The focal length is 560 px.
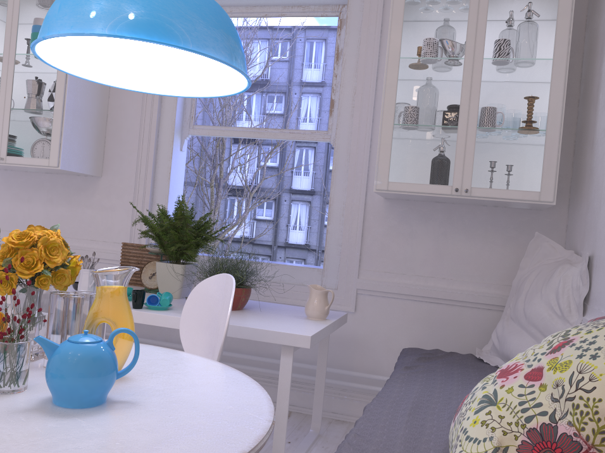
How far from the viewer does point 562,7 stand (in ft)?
8.23

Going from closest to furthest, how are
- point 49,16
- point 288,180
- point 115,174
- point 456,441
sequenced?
1. point 456,441
2. point 49,16
3. point 115,174
4. point 288,180

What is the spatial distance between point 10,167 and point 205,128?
1.20 meters

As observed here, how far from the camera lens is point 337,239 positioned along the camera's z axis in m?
3.20

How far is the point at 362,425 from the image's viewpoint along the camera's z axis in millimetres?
1599

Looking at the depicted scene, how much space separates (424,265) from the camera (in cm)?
303

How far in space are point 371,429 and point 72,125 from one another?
2567 mm

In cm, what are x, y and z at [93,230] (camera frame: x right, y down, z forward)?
(-133, 3, 359)

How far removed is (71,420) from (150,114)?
8.91 feet

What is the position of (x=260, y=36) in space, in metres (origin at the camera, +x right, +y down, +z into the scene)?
(-0.26, -1.17, 3.48)

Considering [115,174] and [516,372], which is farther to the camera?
[115,174]

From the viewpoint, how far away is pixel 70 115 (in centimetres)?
326

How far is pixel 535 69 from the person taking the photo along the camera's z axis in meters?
2.53

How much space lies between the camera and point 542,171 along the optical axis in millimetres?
2512

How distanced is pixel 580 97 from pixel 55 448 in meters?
2.82

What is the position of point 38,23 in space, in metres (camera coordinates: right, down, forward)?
(-1.52, -1.17, 3.26)

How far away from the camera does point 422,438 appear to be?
1.52 m

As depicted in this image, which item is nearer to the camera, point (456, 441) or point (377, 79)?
point (456, 441)

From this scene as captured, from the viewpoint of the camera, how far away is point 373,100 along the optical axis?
10.2ft

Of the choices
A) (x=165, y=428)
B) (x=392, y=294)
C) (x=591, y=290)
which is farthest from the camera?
(x=392, y=294)

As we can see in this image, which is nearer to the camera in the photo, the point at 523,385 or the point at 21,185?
the point at 523,385

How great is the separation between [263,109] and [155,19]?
219 centimetres

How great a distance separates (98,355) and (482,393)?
0.79 meters
